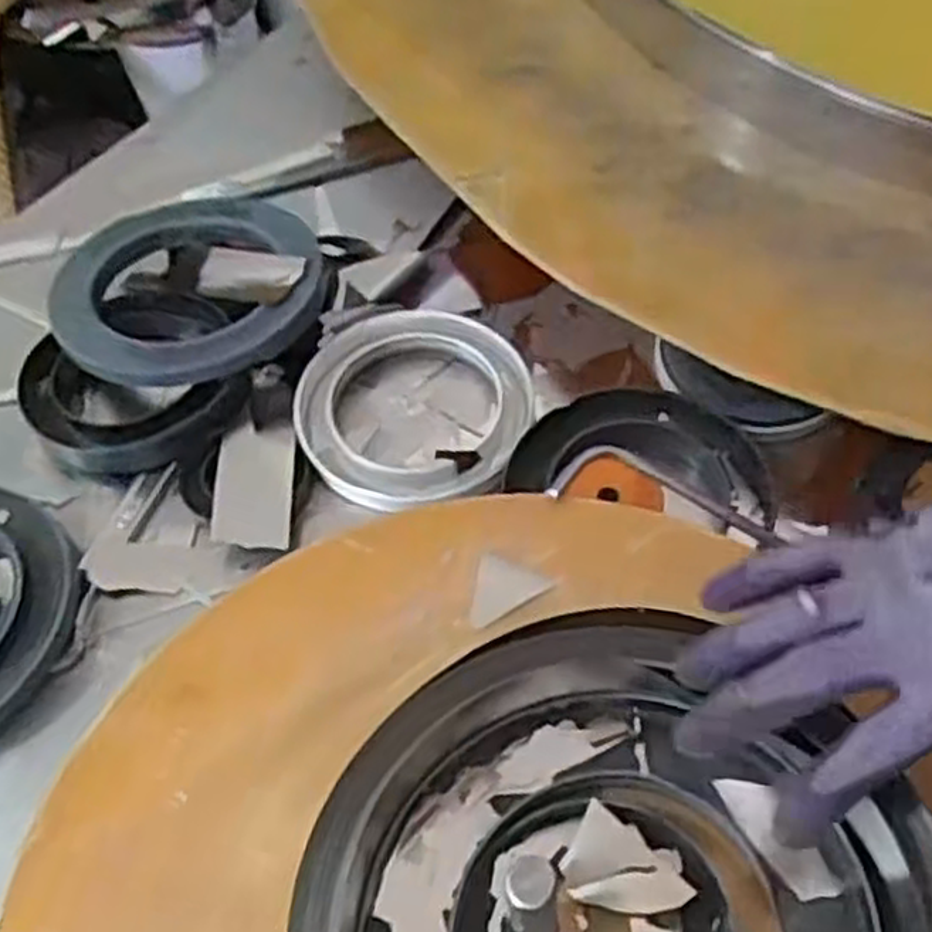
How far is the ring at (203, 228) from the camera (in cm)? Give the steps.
Endpoints: (49, 328), (323, 259)
Actual size: about 16.7 cm
Size in the image = sqrt((323 - 49)^2 + (328 - 259)^2) = 283 px
Focal length: about 1030 px
Distance = focal length * actual size / size in the image = 1030 * 16.7 / 283 = 60.8 cm
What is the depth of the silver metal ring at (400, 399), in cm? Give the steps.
Endpoints: (292, 412), (538, 412)
Actual size: about 14.2 cm
Size in the image = 538 - 292 = 246 px
Distance = focal length * actual size / size in the image = 1030 * 14.2 / 246 = 59.5 cm
